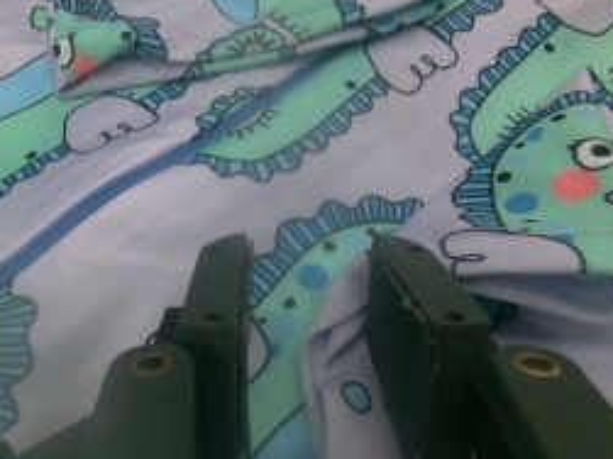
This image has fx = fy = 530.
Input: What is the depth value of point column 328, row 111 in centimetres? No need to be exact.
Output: Point column 328, row 111 is at a depth of 14 centimeters.
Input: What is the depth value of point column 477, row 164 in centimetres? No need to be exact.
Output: Point column 477, row 164 is at a depth of 13 centimeters.
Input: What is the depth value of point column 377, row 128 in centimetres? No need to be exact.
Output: Point column 377, row 128 is at a depth of 14 centimeters.
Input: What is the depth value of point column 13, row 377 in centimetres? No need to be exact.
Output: Point column 13, row 377 is at a depth of 9 centimeters.
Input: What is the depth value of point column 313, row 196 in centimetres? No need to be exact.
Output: Point column 313, row 196 is at a depth of 12 centimeters.
